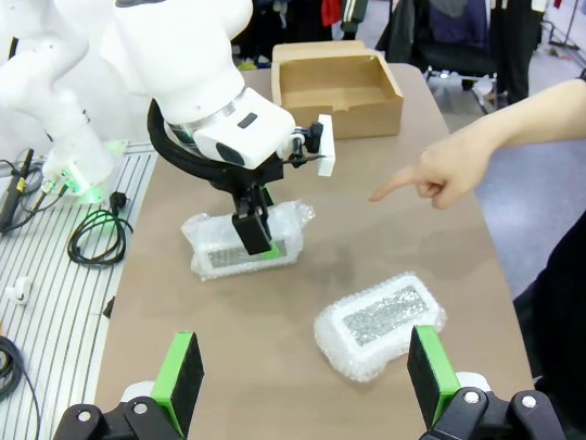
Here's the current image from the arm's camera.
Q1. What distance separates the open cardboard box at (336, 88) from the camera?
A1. 0.87 m

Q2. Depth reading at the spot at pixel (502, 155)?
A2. 2.00 m

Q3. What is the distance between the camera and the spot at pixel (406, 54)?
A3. 2.08 m

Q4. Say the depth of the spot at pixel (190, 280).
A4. 0.58 m

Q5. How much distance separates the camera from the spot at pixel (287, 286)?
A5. 0.56 m

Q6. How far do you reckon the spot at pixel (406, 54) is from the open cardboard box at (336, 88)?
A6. 1.47 m

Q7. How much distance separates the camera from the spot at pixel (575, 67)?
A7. 2.68 m

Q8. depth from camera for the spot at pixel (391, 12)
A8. 2.06 m

